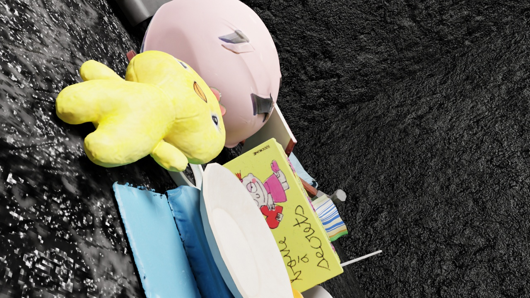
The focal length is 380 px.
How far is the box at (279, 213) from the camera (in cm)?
58.8
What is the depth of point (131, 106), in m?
0.333
